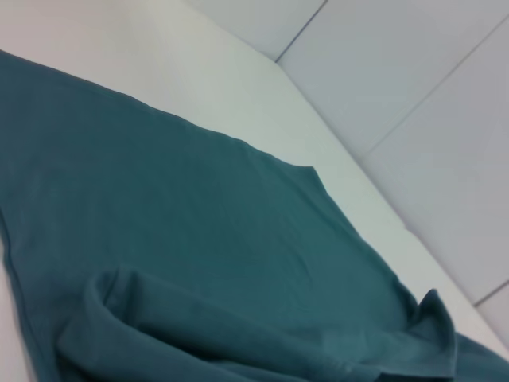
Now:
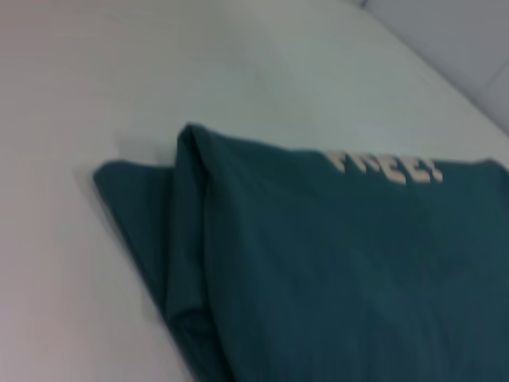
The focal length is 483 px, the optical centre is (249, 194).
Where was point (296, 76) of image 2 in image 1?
[199, 107]
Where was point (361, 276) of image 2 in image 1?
[220, 280]
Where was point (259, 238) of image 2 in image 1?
[130, 232]
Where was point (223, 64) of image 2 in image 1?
[130, 81]
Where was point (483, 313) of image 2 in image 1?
[324, 329]
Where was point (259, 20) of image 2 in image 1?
[174, 52]
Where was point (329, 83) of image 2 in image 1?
[229, 120]
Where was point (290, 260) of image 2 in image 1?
[155, 255]
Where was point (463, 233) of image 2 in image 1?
[320, 263]
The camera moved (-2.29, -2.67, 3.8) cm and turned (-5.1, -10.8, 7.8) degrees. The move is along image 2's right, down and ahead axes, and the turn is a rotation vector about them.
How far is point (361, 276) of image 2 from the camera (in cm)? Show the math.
Same point in image 1: (220, 280)
Lens distortion: small
Corrected for the turn = (220, 280) rotated by (5.1, 10.8, -7.8) degrees = (320, 234)
Shift in y = 234 - 276 = -42 px
Pixels from centre = 234 - 194 = 40 px
Depth = (focal length × move down - pixels from centre × move ahead) / shift = (483 × (-2.67) - 40 × 3.8) / (-42) = (-1289.61 - 152) / (-42) = -1441.61 / (-42) = 34.3 cm
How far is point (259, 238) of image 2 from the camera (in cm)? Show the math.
Same point in image 1: (130, 232)
Lens distortion: small
Corrected for the turn = (130, 232) rotated by (5.1, 10.8, -7.8) degrees = (227, 198)
Shift in y = 198 - 238 = -40 px
Pixels from centre = 198 - 194 = 4 px
Depth = (focal length × move down - pixels from centre × move ahead) / shift = (483 × (-2.67) - 4 × 3.8) / (-40) = (-1289.61 - 15.2) / (-40) = -1304.81 / (-40) = 32.6 cm
